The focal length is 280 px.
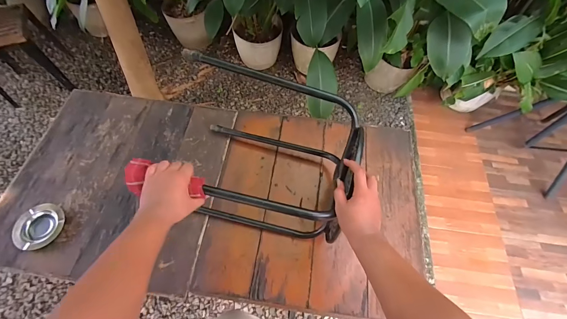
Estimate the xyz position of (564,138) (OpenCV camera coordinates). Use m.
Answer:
(1.906, -0.145, 1.904)

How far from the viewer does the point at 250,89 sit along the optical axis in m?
1.924

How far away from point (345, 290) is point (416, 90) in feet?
5.651

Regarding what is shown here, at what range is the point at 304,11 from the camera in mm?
1254

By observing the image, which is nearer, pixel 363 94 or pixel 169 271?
pixel 169 271

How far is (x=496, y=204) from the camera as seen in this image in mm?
1578

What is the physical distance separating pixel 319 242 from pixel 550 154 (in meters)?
1.947

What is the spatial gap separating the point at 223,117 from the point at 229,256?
0.462 meters

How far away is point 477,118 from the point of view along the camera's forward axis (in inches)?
77.70

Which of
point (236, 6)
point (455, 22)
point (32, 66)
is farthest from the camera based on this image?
point (32, 66)

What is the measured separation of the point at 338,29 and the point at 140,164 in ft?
4.458

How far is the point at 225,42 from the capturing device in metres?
2.184

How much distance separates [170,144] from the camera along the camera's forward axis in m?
0.898

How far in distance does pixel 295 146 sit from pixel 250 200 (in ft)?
1.329

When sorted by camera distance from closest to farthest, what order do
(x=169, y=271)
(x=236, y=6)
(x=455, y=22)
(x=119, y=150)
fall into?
1. (x=169, y=271)
2. (x=119, y=150)
3. (x=455, y=22)
4. (x=236, y=6)

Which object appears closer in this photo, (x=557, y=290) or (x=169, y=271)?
(x=169, y=271)

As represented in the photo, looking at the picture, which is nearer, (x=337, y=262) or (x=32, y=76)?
(x=337, y=262)

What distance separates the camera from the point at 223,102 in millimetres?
1868

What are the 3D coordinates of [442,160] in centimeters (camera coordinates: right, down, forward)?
(97.5, 0.8, 171.7)

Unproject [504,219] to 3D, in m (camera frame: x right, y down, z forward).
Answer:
(1.222, 0.330, 1.556)

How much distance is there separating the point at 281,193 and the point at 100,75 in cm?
182.1

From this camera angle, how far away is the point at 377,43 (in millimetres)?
1286

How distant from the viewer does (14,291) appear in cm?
128.8
